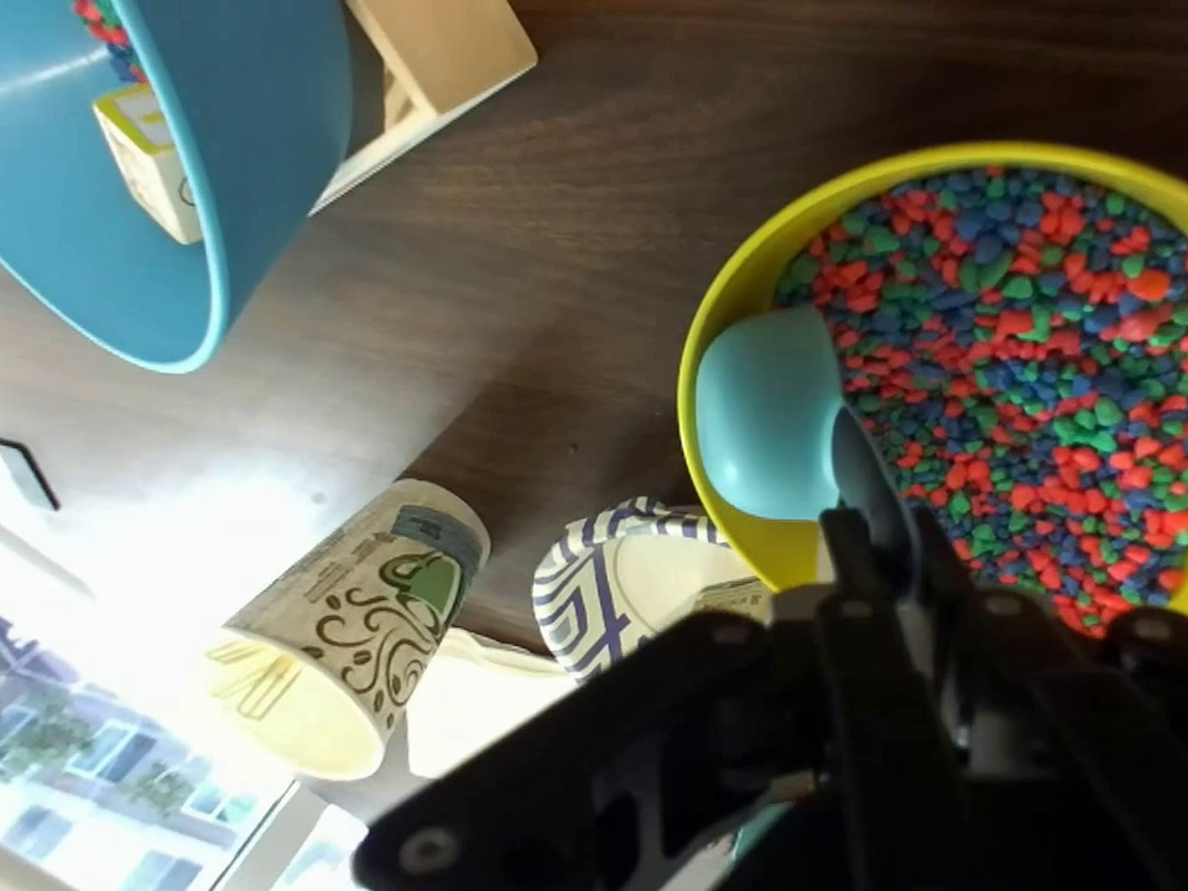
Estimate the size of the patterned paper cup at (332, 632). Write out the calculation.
Physical size ~ 14.0 cm
Endpoints: (271, 751), (412, 480)
Apparent size = sqrt((412 - 271)**2 + (751 - 480)**2) = 305 px
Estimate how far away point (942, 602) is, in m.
0.137
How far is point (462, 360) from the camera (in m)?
0.400
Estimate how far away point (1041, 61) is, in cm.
25.6
